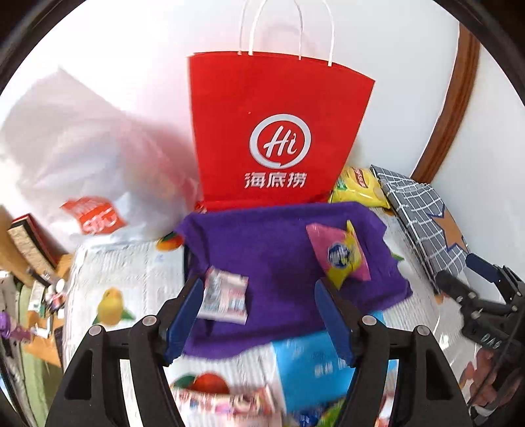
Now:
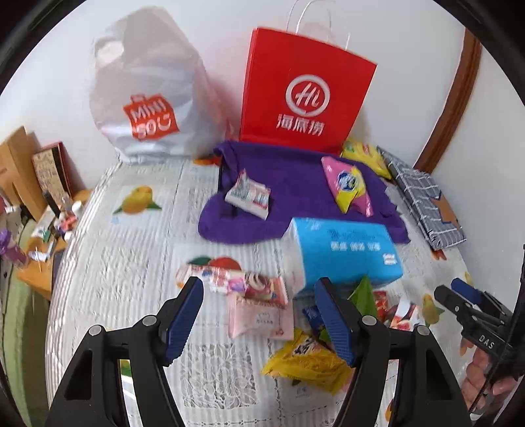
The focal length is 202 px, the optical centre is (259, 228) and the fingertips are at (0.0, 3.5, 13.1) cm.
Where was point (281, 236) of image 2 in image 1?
[264, 344]
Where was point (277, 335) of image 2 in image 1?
out of view
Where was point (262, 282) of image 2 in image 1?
[247, 401]
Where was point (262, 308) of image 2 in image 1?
[251, 421]
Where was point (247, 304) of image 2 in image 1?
[236, 421]
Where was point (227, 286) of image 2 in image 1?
[215, 413]
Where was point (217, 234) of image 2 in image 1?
[196, 354]
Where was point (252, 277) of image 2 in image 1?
[237, 400]
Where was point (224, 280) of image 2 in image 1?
[211, 409]
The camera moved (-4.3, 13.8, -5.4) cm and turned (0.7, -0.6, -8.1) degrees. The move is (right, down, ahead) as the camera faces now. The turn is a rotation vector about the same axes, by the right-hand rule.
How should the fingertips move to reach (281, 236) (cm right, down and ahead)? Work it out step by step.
Same point in image 1: (264, 344)
Lens distortion: too large to triangulate
Depth by eye ≈ 27.6 cm
Right of the camera = (x − centre x) × depth ÷ focal length = (281 − 259) × 27.6 ÷ 202 = 3.0 cm
Down from the camera = (y − centre y) × depth ÷ focal length = (236 − 228) × 27.6 ÷ 202 = 1.1 cm
Offset = (right, down, depth) − fingertips = (3.0, 1.1, 27.6) − (0.0, 3.5, 13.1) = (3.0, -2.4, 14.5) cm
Between the fingers? no
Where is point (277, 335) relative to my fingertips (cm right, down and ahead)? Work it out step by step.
Same point in image 1: out of view, so can't triangulate
Depth by eye ≈ 19.4 cm
Right of the camera ≈ 1.9 cm
Down from the camera ≈ 11.5 cm
Offset = (right, down, depth) − fingertips = (1.9, 11.5, 19.4) − (0.0, 3.5, 13.1) = (1.9, 8.0, 6.3) cm
Between the fingers? no
